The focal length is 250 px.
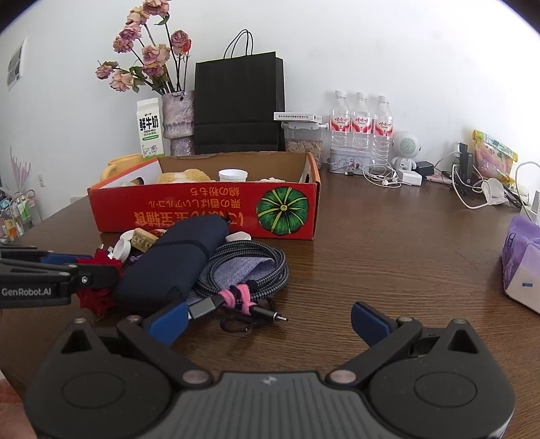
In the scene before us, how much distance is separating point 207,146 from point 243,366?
0.67 metres

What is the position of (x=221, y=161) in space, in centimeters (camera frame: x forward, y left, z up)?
(48.0, 9.9, 16.6)

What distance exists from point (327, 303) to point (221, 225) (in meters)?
0.13

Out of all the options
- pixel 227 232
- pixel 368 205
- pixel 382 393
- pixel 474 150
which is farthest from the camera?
pixel 474 150

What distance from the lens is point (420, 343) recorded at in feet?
0.24

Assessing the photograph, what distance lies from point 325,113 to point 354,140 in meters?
0.12

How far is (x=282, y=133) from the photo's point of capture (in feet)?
2.13

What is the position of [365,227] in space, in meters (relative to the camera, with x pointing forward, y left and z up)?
(0.335, -0.132, 0.024)

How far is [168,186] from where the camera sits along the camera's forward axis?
0.28 m

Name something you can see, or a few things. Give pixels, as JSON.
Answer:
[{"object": "coiled braided cable", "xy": [250, 267]}]

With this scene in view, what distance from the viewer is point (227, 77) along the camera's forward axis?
22.82 inches

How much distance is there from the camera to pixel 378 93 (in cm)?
59.1

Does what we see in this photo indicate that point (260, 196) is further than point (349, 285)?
Yes

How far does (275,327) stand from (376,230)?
217mm

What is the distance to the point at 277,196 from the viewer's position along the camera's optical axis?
0.28 m

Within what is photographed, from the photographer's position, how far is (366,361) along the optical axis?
0.203 feet

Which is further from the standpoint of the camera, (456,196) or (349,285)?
(456,196)

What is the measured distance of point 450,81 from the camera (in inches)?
19.53
